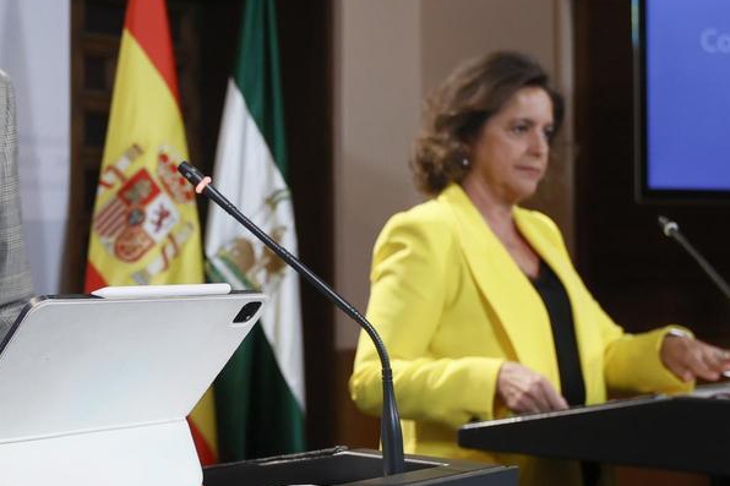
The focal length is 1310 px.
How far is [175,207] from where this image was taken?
395 centimetres

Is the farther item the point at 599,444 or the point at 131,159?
the point at 131,159

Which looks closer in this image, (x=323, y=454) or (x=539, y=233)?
(x=323, y=454)

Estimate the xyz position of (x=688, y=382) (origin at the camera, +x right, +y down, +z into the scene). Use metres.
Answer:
(0.71, 0.31, 2.91)

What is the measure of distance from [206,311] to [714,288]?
4.01 m

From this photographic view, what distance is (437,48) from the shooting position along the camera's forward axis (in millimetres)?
5669

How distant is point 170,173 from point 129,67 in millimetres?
351

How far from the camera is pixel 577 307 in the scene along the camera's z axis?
289 centimetres

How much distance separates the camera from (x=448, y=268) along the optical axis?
2715mm

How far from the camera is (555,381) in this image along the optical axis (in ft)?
9.22

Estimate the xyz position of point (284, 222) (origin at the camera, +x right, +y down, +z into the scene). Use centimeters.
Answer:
(-27, -7, 441)

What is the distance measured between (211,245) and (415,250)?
5.01 ft

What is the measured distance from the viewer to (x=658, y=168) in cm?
429

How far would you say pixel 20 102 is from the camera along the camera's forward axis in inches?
138

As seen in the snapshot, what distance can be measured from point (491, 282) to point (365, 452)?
4.32 ft

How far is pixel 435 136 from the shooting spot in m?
3.01

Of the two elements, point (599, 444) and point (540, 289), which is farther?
point (540, 289)

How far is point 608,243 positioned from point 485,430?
9.14ft

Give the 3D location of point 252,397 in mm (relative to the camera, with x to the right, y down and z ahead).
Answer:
(-368, 505, 4295)

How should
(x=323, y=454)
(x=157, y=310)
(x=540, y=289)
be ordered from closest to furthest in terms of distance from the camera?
(x=157, y=310)
(x=323, y=454)
(x=540, y=289)

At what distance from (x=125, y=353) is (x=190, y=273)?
2818 millimetres

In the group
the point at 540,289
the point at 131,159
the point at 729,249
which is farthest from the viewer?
the point at 729,249

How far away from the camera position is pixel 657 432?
94.3 inches
